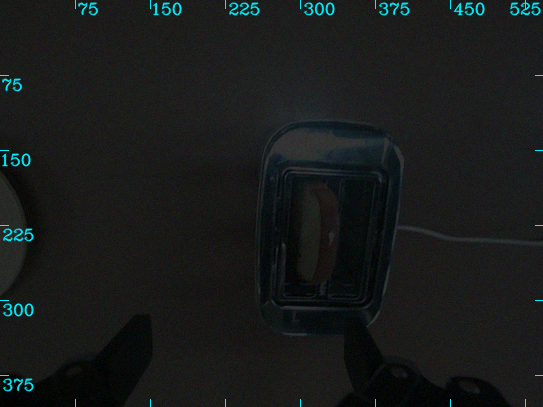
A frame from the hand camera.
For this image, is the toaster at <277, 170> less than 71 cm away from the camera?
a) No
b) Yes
b)
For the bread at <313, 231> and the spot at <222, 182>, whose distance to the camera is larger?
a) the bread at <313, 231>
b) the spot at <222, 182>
b)
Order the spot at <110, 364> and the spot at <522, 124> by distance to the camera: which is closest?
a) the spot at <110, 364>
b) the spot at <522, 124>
a)
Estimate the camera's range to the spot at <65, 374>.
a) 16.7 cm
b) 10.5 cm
b)
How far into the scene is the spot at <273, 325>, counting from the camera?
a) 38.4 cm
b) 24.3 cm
a)
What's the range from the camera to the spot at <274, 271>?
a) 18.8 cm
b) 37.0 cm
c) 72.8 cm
b)
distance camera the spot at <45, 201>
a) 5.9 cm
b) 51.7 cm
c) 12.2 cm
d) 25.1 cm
b)
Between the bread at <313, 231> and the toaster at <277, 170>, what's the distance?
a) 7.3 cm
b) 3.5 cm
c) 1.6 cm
a)
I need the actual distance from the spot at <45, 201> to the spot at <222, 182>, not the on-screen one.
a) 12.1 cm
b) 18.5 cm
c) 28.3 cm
c)
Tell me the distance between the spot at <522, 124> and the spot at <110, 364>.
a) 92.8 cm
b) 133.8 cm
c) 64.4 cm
c)
